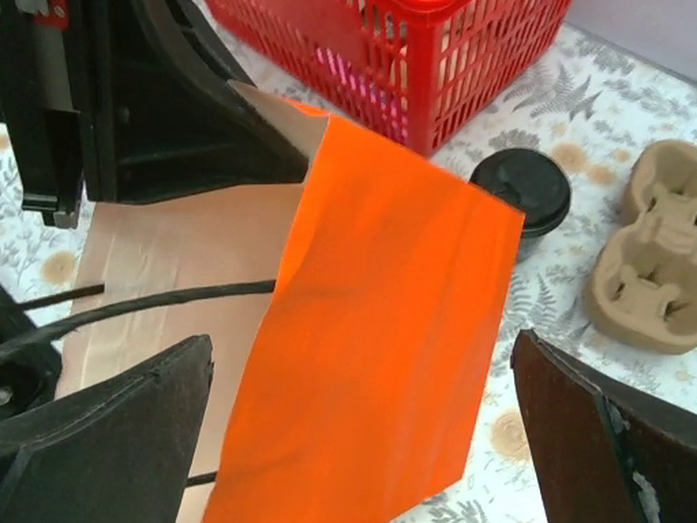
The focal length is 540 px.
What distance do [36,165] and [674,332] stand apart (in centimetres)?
48.2

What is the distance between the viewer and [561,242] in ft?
1.788

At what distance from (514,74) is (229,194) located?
49.7 cm

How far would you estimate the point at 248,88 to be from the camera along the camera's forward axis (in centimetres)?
19.9

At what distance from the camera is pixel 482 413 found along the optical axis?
18.65 inches

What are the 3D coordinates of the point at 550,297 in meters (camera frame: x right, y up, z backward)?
(0.199, -0.035, -0.518)

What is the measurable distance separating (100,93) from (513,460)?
0.425 m

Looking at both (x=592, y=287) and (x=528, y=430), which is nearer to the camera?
(x=528, y=430)

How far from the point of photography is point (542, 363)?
0.123 meters

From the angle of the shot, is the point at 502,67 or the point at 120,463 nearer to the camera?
the point at 120,463

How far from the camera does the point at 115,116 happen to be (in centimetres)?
17.3

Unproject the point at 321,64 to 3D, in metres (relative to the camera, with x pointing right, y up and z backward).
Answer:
(-0.029, 0.216, -0.596)

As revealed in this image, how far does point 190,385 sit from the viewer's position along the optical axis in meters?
0.130

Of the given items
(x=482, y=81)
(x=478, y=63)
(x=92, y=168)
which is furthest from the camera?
(x=482, y=81)

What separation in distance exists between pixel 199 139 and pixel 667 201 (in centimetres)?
49.7

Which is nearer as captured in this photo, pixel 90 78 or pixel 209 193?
pixel 90 78

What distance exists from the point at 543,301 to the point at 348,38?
31.3cm

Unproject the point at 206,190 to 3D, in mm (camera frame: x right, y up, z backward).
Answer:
(-57, 29, -220)

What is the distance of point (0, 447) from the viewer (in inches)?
2.86

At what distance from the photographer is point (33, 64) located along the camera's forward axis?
14.3 cm

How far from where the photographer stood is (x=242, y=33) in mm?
698

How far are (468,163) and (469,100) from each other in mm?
68

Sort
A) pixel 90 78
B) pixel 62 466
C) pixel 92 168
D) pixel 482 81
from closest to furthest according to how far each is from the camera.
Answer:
1. pixel 62 466
2. pixel 90 78
3. pixel 92 168
4. pixel 482 81
